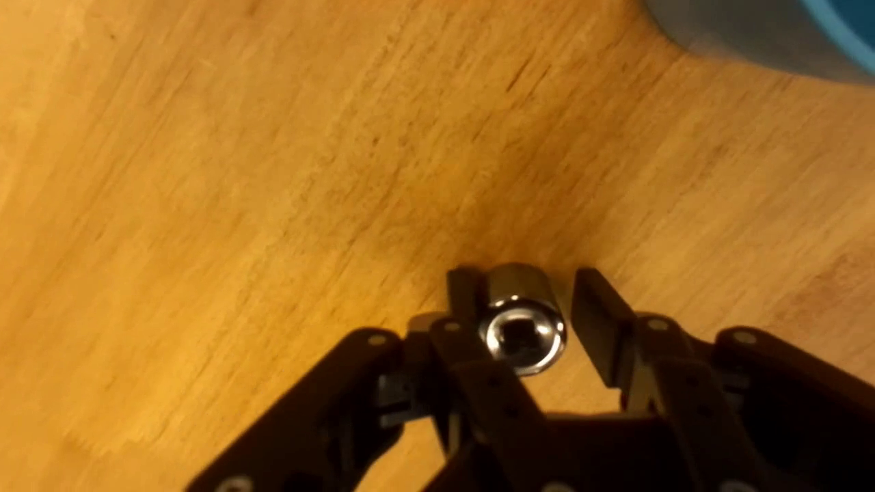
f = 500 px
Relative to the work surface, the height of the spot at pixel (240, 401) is 0 centimeters.
